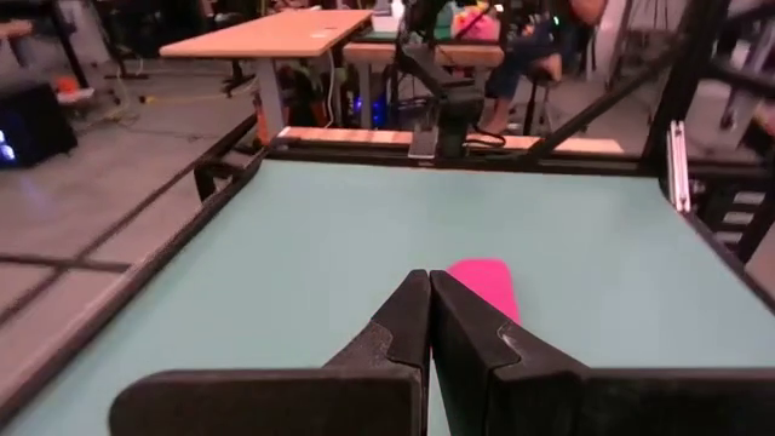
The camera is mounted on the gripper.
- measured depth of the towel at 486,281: 0.469 m
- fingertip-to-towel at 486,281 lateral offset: 0.103 m right
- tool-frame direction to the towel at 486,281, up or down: down
